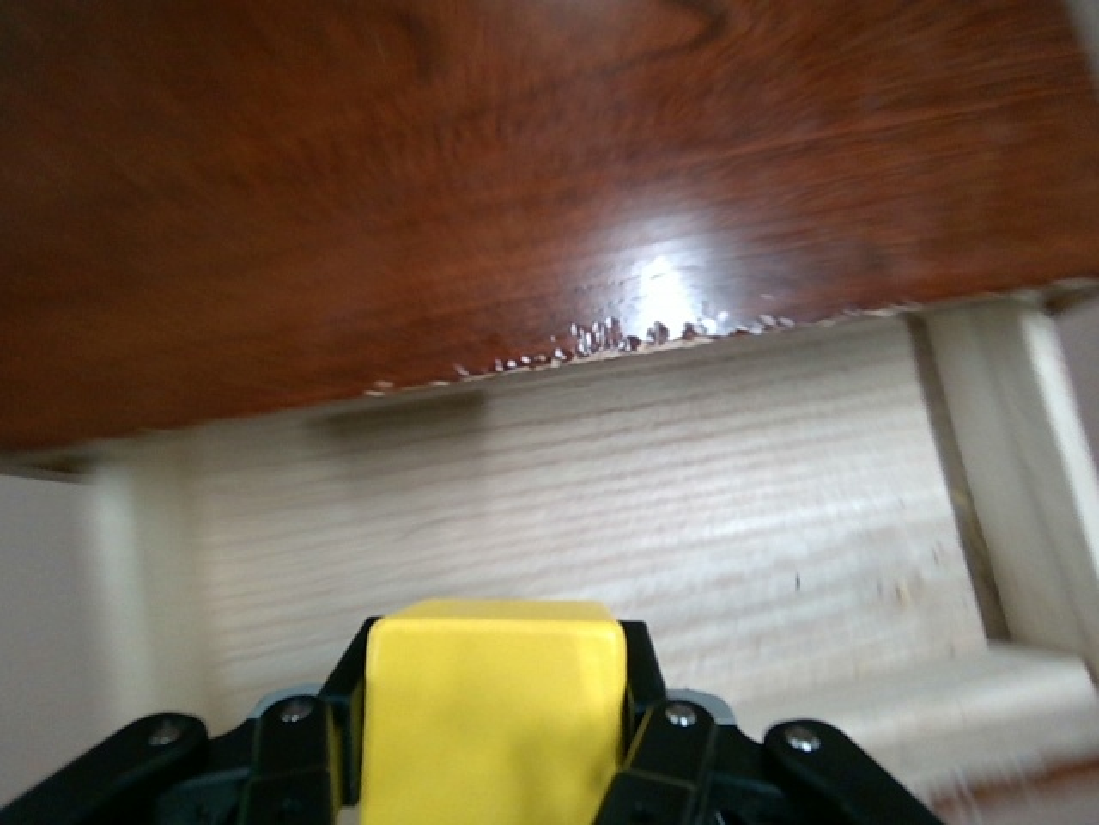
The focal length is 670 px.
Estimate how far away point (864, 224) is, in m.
0.20
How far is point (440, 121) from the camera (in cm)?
19.5
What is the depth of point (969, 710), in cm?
22.3
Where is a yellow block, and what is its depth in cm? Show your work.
Position in the image: (493, 696)
Edges: (366, 712), (620, 712)
Size in the image = 620 − 366 = 254 px
True size ≈ 4.9 cm
Distance from the camera = focal length × true size / size in the image = 670 × 4.9 / 254 = 12.9 cm
